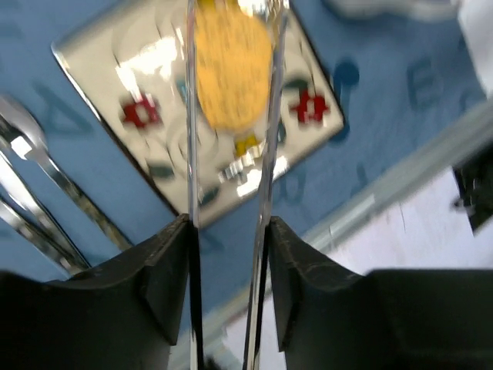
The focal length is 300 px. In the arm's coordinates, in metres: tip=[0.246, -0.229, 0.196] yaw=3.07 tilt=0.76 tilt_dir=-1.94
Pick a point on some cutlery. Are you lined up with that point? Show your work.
Cutlery: at (21, 132)
Going straight down, the gripper lands at: (193, 177)
Gap right in the image ≈ -0.150 m
Gap up in the image ≈ 0.044 m
Image right, in the arm's axes = (cos(yaw), sin(yaw)) = (cos(3.07), sin(3.07)) = (-0.997, 0.072)
Image up, in the arm's axes = (-sin(yaw), cos(yaw)) = (-0.072, -0.997)
Move = gap right × image right + gap up × image up = -0.150 × (-0.997, 0.072) + 0.044 × (-0.072, -0.997) = (0.146, -0.055) m
New position = tip + move = (0.246, -0.229) + (0.146, -0.055) = (0.392, -0.284) m
Distance to move = √(0.146² + (-0.055)²) = 0.156 m
Lined up (within 0.02 m)? 0.156 ≥ 0.02, so no
